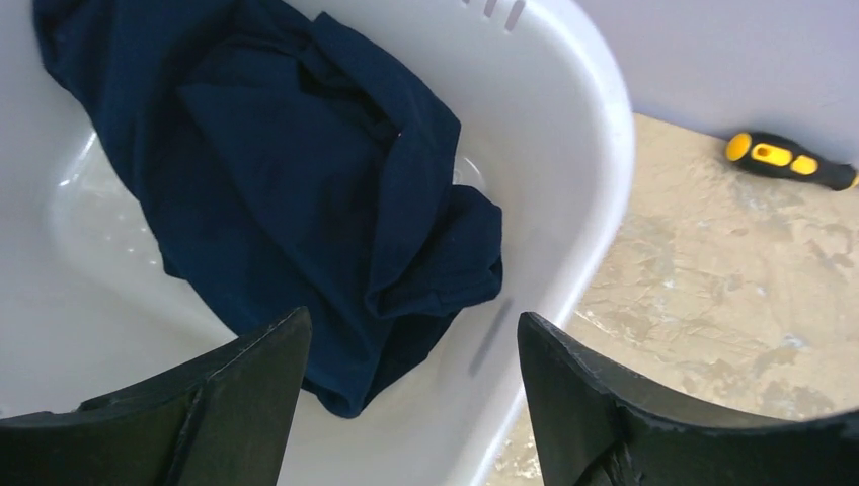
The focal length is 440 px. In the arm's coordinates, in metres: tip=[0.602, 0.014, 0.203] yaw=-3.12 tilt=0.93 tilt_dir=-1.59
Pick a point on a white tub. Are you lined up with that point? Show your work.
White tub: pixel (105, 323)
Going straight down, the gripper lands at: (411, 307)
Error right in the image ~ -0.219 m
Error up in the image ~ -0.018 m
Image right, in the arm's axes = (cos(yaw), sin(yaw)) = (cos(-3.12), sin(-3.12)) = (-1.000, -0.022)
Image up, in the arm's axes = (-sin(yaw), cos(yaw)) = (0.022, -1.000)
Move = error right * image right + error up * image up = -0.219 * (-1.000, -0.022) + (-0.018) * (0.022, -1.000) = (0.219, 0.023) m
Goal = tip + move = (0.602, 0.014) + (0.219, 0.023) = (0.821, 0.037) m
Length of the move = sqrt(0.219**2 + 0.023**2) = 0.220 m
Lined up (within 0.02 m)? 0.220 >= 0.02, so no
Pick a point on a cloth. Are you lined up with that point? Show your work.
Cloth: pixel (279, 136)
Going straight down, the gripper lands at: (411, 307)
Error right in the image ~ -0.075 m
Error up in the image ~ 0.094 m
Image right, in the arm's axes = (cos(yaw), sin(yaw)) = (cos(-3.12), sin(-3.12)) = (-1.000, -0.022)
Image up, in the arm's axes = (-sin(yaw), cos(yaw)) = (0.022, -1.000)
Move = error right * image right + error up * image up = -0.075 * (-1.000, -0.022) + 0.094 * (0.022, -1.000) = (0.077, -0.092) m
Goal = tip + move = (0.602, 0.014) + (0.077, -0.092) = (0.679, -0.078) m
Length of the move = sqrt(0.077**2 + (-0.092)**2) = 0.120 m
Lined up (within 0.02 m)? 0.120 >= 0.02, so no
